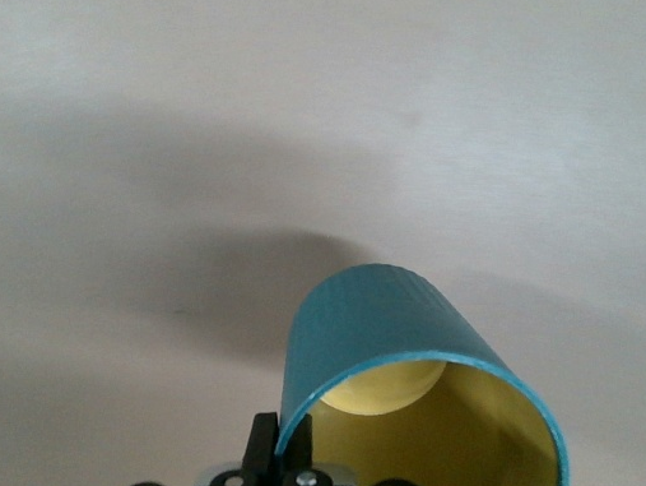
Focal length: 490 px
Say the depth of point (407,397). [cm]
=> 22.3 centimetres.
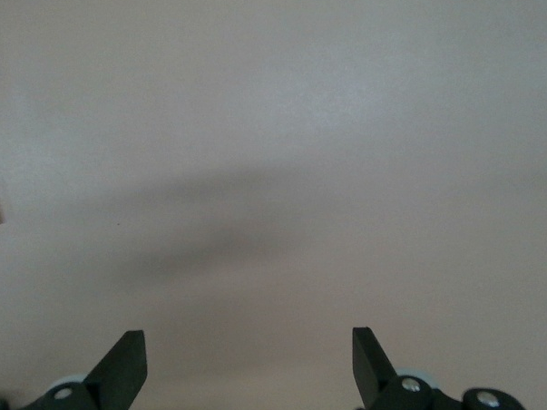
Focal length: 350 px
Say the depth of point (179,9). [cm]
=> 47.3 centimetres.
